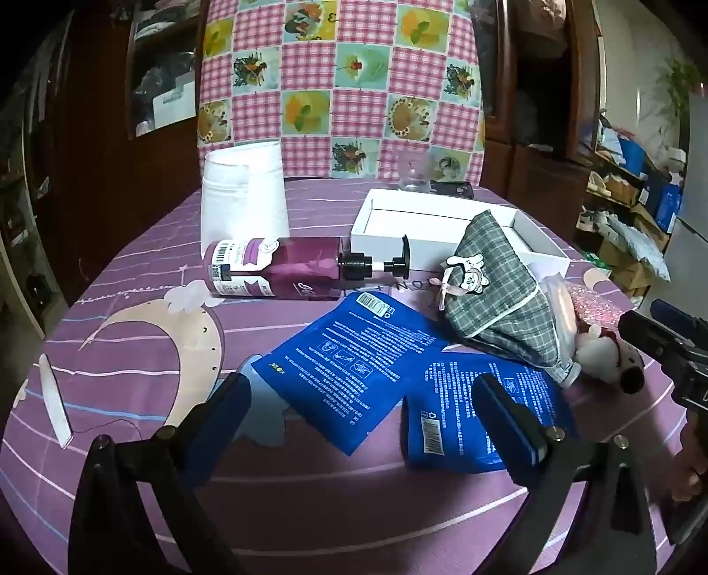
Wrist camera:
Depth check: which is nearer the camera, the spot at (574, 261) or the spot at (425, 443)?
The spot at (425, 443).
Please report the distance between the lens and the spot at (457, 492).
0.114 m.
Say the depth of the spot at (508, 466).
0.066 m.
